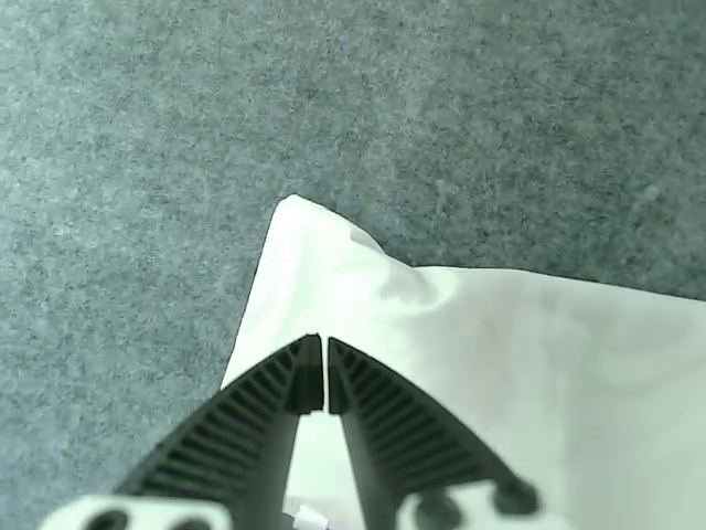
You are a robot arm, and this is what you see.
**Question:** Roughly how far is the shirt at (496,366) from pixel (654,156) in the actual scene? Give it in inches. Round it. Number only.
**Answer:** 5

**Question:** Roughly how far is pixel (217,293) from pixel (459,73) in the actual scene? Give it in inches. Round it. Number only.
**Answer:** 6

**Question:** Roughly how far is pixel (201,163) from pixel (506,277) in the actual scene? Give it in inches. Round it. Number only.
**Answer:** 6

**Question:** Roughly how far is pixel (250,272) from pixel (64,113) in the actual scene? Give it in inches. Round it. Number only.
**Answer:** 5

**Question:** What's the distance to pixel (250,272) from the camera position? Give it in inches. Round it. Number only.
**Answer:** 9

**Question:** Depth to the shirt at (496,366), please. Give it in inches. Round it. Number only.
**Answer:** 9

